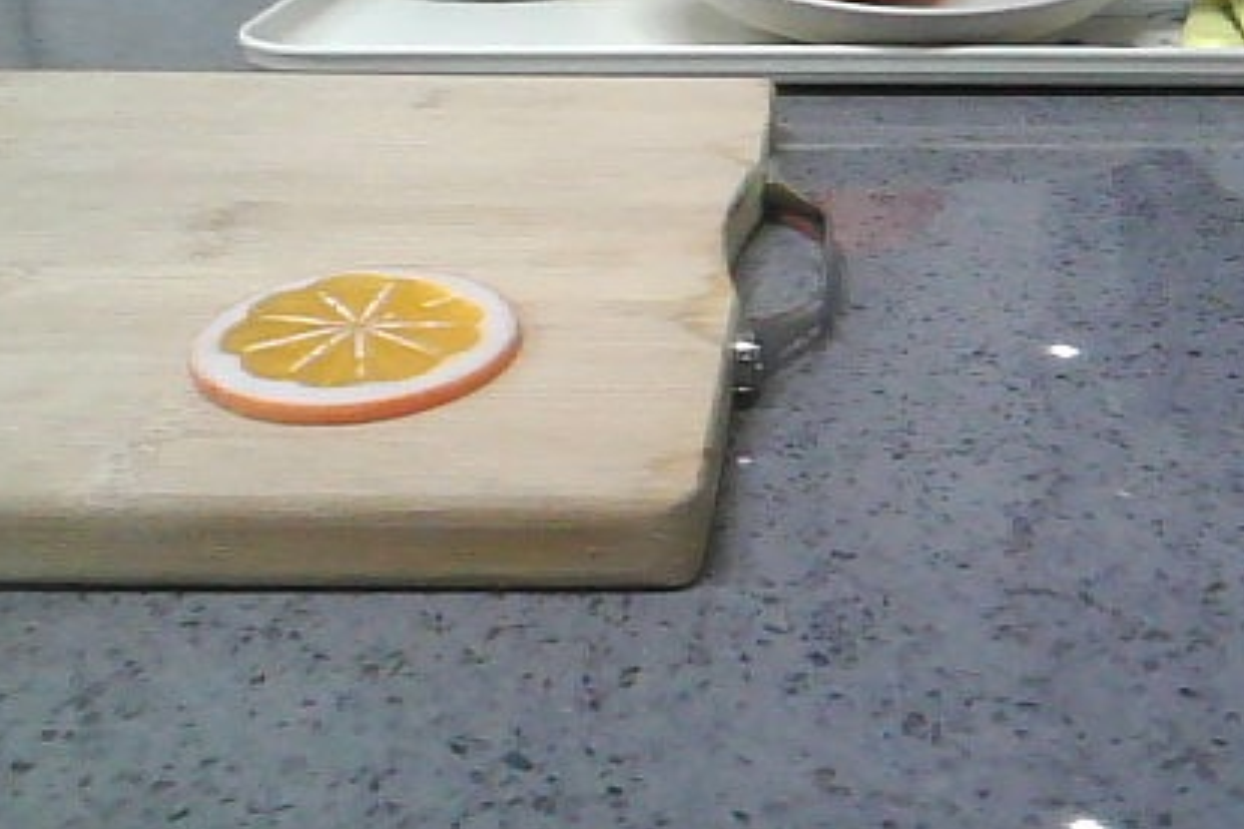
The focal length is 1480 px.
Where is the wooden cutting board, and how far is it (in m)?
(365, 394), 0.247 m
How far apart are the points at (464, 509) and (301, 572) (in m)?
0.028
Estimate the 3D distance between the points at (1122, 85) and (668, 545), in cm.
30.0
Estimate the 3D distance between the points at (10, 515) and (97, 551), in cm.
1.4
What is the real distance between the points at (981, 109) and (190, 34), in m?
0.496
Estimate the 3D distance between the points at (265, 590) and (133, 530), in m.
0.022
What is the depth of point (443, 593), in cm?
23.0
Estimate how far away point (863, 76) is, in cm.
48.2
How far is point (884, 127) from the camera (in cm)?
48.9
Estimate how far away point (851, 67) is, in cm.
48.1
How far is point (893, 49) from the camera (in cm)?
47.7
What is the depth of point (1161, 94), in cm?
48.3
